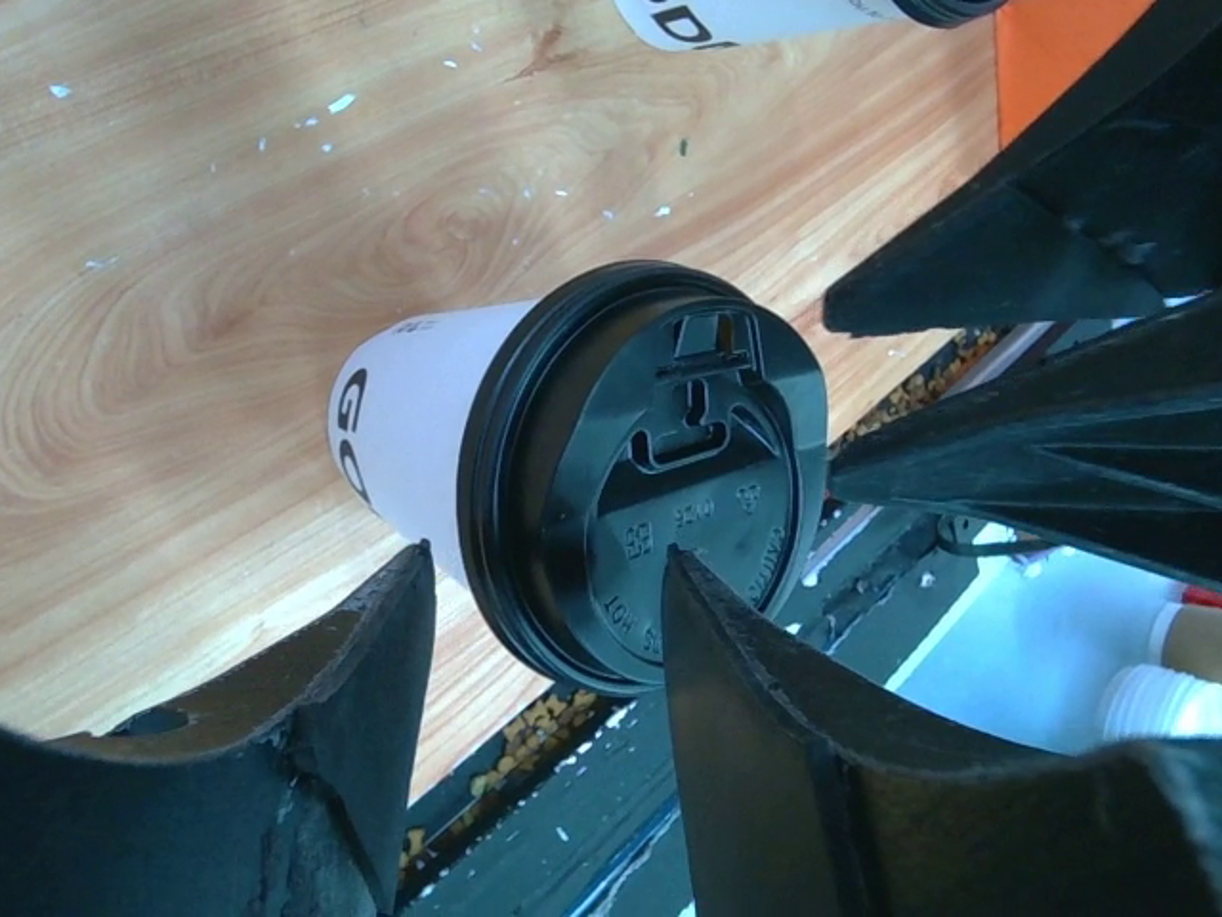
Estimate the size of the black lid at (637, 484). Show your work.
True span ~ 8.2 cm
Edges: (579, 682), (700, 272)
Apparent span = sqrt((700 - 579)**2 + (682 - 272)**2) = 427 px
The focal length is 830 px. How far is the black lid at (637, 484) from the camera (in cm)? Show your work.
Distance from the camera = focal length * true span / apparent span = 830 * 8.2 / 427 = 15.9 cm
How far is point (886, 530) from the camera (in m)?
0.432
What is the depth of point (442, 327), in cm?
20.1
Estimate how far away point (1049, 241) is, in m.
0.159
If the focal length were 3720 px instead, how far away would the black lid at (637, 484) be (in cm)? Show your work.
Distance from the camera = focal length * true span / apparent span = 3720 * 8.2 / 427 = 71.4 cm
